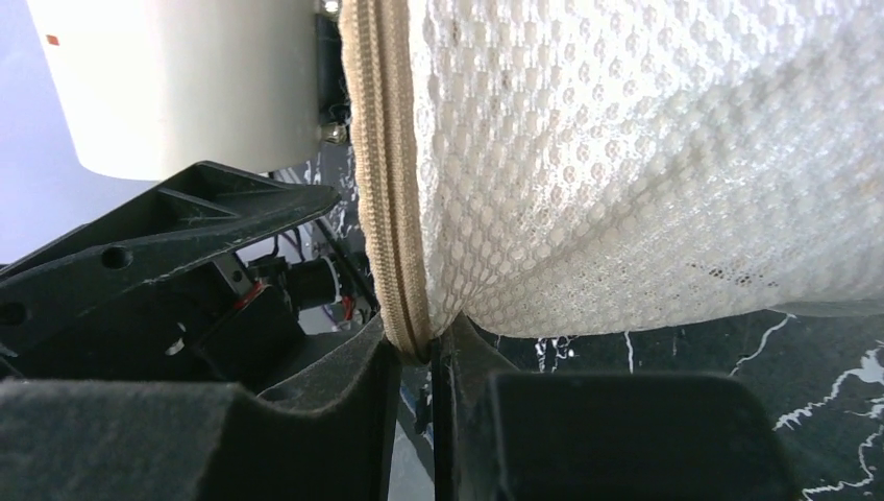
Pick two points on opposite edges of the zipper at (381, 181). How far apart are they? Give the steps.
Physical span ≈ 1.2 cm
Endpoints: (357, 183), (415, 179)
Apparent span = √((415 − 357)² + (183 − 179)²) = 58 px
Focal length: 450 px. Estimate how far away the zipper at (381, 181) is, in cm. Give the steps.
Distance = focal length × physical span / apparent span = 450 × 1.2 / 58 = 9.3 cm
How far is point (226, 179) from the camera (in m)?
0.204
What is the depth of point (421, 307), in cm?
11.0
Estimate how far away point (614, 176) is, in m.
0.115
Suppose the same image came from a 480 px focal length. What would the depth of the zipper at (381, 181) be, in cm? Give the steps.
Distance = focal length × physical span / apparent span = 480 × 1.2 / 58 = 9.9 cm
